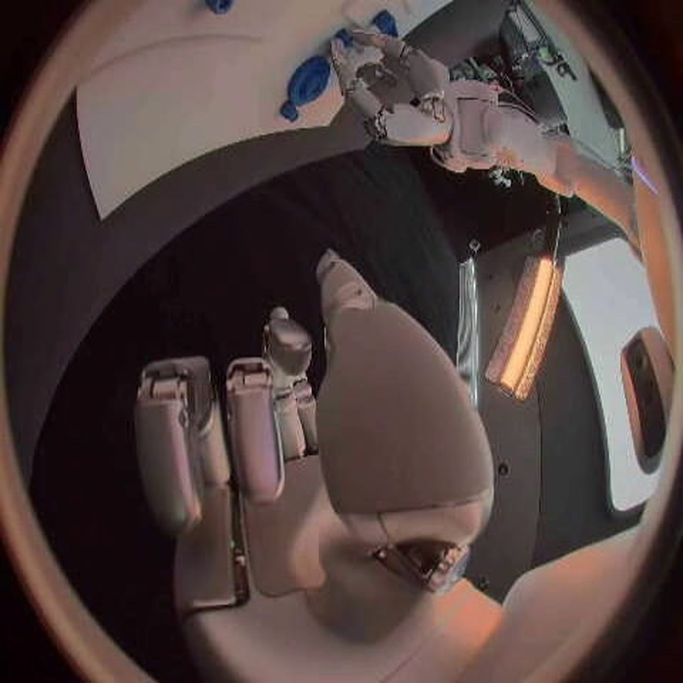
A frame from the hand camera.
Which is the more distant of point [219, 174] and point [184, 185]?
=> point [219, 174]
How far does point [181, 239] lie from the point of view of this shot? Answer in meters.
=> 0.219
Tell me how far it is between point [181, 239] and point [184, 185]. Answer in meters.
=> 0.090
